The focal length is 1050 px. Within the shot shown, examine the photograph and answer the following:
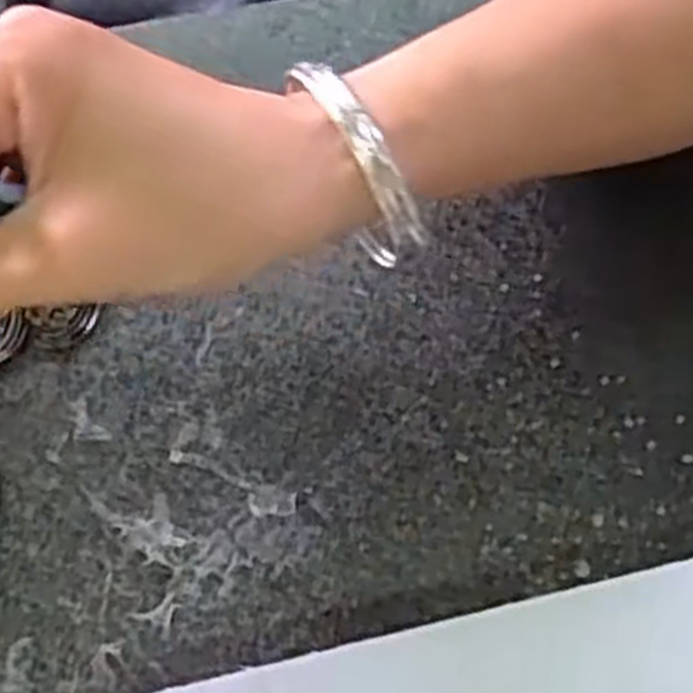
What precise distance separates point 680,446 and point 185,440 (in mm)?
149

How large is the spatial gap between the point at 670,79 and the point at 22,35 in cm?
17.8

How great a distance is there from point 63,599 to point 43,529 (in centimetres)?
2.1

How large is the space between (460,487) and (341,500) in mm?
35

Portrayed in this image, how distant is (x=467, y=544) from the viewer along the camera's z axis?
313 mm

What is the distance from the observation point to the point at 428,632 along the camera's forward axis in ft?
0.93

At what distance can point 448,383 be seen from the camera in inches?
12.89

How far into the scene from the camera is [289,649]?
0.30 meters

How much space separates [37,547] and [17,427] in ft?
0.12

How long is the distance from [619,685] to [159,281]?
0.504 feet

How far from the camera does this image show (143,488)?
31.8cm

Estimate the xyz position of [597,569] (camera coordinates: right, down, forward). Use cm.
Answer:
(7.2, 6.3, 31.0)

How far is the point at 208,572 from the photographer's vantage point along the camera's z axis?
1.021ft

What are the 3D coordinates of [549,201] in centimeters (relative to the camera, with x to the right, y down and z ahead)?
(6.7, -4.8, 34.1)

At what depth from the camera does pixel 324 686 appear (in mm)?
277

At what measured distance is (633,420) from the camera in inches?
12.72

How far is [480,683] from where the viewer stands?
277 mm

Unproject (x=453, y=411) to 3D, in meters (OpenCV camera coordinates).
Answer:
(0.033, 0.019, 0.325)
